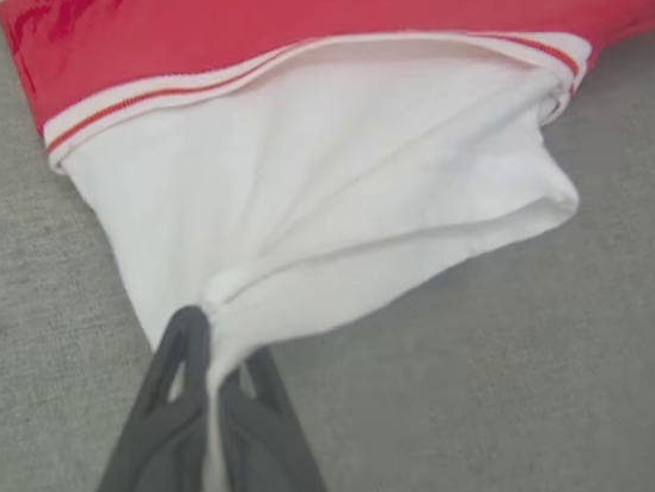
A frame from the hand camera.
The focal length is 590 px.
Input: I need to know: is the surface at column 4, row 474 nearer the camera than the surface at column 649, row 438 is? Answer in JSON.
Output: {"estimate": true}
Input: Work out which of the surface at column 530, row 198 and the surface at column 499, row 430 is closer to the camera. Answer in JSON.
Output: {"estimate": "surface at column 530, row 198"}
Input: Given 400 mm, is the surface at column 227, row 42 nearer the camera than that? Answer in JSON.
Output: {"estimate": true}
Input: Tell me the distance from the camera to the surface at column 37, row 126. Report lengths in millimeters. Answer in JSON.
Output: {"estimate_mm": 185}
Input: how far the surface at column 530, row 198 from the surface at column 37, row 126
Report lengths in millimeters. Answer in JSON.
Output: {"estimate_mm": 152}
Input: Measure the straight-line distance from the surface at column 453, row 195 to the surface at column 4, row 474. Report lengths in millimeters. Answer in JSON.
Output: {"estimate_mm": 139}
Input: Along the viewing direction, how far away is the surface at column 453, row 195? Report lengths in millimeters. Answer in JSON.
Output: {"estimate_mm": 147}
